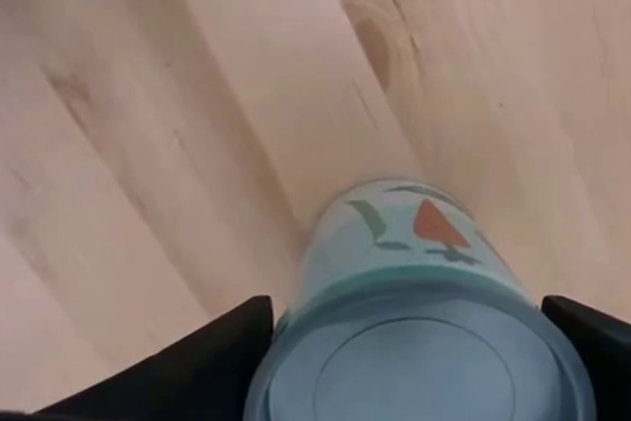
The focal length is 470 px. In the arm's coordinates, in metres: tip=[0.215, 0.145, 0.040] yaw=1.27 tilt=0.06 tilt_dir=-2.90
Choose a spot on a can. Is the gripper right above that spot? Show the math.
Can: at (419, 391)
Where the gripper would land: (414, 313)
Error right in the picture ≈ 0.000 m
Error up in the picture ≈ -0.004 m
Picture right, in the arm's axes = (cos(yaw), sin(yaw)) = (cos(1.27), sin(1.27)) = (0.296, 0.955)
Picture up, in the arm's axes = (-sin(yaw), cos(yaw)) = (-0.955, 0.296)
Move = error right × picture right + error up × picture up = 0.000 × (0.296, 0.955) + (-0.004) × (-0.955, 0.296) = (0.004, -0.001) m
Target = tip + move = (0.215, 0.145) + (0.004, -0.001) = (0.219, 0.144) m
Distance to move = √(0.004² + (-0.001)²) = 0.004 m
Lined up (within 0.02 m)? 0.004 < 0.02, so yes
